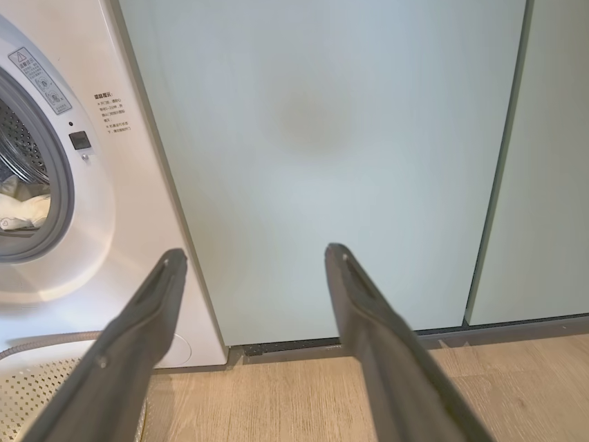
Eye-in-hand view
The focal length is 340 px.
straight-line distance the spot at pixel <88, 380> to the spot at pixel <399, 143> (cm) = 42.0
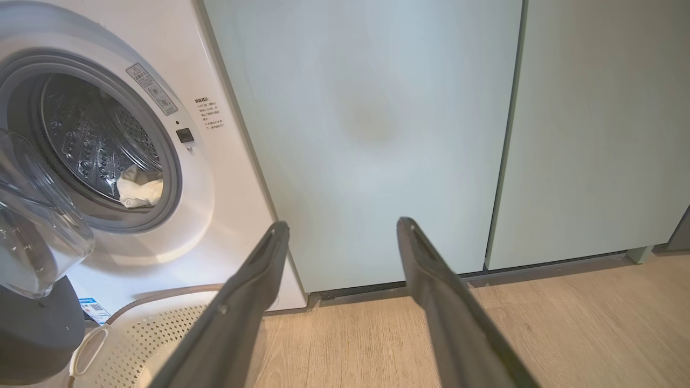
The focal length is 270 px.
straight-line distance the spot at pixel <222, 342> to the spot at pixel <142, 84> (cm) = 47.2
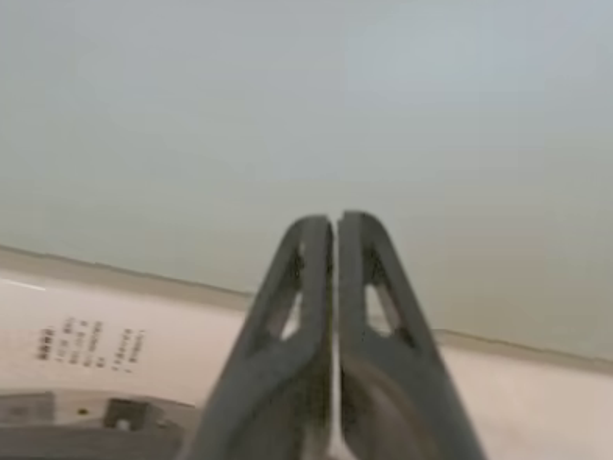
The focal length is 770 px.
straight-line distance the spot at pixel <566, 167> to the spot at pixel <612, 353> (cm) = 13.3
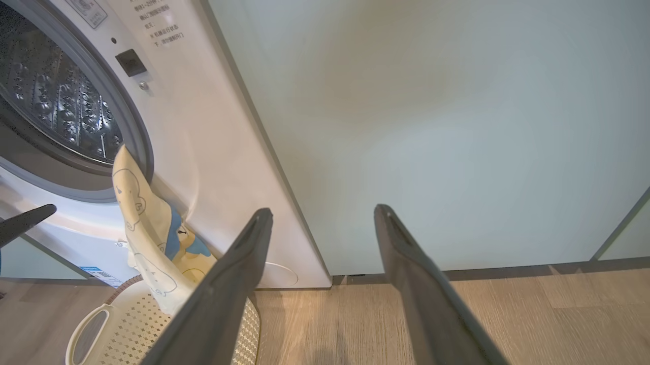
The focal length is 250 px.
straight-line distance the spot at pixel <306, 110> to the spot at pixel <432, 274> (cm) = 19.7
